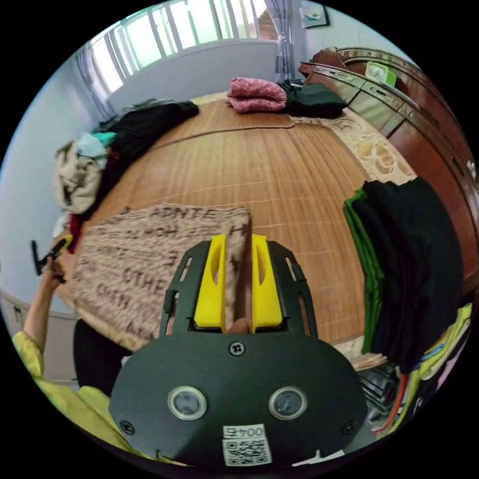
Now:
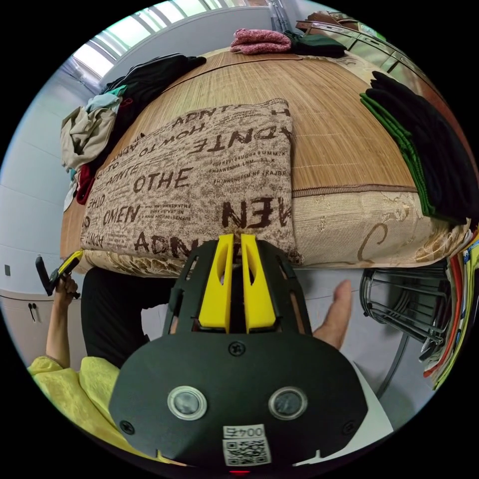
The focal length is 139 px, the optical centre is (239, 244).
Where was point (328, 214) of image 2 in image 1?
hidden
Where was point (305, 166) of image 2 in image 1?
hidden
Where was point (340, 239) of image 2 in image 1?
hidden
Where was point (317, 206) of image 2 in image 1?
hidden
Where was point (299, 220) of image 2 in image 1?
hidden
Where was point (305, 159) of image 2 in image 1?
hidden
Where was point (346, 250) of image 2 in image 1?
hidden
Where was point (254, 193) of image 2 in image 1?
hidden
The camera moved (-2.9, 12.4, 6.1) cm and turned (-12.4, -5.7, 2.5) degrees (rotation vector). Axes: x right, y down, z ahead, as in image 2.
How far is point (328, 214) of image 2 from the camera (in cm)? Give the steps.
Same point in image 1: hidden, so can't triangulate
Depth by eye ≈ 13.7 cm
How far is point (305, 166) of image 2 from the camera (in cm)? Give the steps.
Same point in image 1: hidden, so can't triangulate
Depth by eye ≈ 14.8 cm
